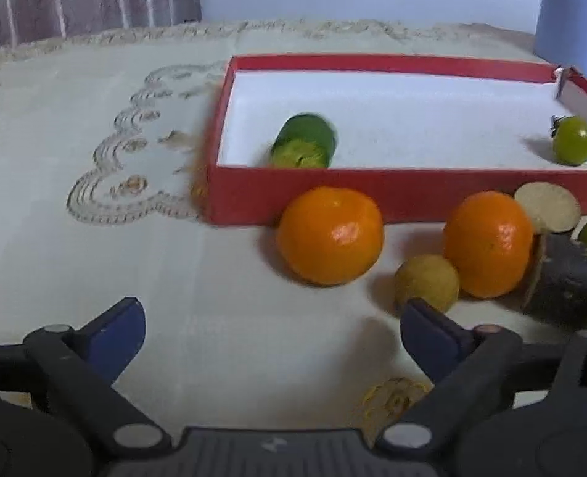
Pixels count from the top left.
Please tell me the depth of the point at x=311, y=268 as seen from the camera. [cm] It's roughly 18.7 centimeters from the lens.
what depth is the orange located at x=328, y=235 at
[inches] Somewhere near 7.2 inches.
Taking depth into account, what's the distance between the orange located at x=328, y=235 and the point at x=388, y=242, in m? Best guess: 0.050 meters.
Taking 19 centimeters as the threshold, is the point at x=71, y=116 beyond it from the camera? yes
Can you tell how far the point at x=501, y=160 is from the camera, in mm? Close to 288 millimeters.
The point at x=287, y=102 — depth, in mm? It's about 355 millimeters away.
